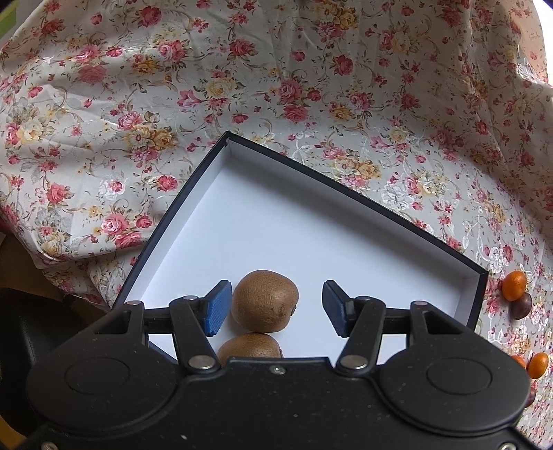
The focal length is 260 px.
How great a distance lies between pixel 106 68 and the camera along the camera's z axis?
17.3 centimetres

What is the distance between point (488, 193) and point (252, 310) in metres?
0.37

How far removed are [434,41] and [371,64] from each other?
9.7 centimetres

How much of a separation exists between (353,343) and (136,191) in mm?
254

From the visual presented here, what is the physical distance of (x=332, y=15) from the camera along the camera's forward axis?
21.0 cm

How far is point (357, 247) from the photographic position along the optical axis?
24.9 centimetres

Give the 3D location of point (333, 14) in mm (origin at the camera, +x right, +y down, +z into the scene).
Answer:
(59, -232, 209)

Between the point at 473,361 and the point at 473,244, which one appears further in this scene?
the point at 473,244

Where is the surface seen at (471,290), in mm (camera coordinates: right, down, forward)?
(210, 72, 219)

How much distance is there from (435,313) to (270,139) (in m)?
0.26

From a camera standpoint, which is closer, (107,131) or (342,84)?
(107,131)

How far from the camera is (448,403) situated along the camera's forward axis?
0.126ft

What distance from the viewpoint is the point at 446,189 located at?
287 millimetres

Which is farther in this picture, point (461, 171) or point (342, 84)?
point (461, 171)

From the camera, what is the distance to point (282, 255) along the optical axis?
0.24 meters

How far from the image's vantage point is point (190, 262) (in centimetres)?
23.8

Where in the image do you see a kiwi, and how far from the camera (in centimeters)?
[264,300], 18.9 centimeters

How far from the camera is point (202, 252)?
9.53 inches
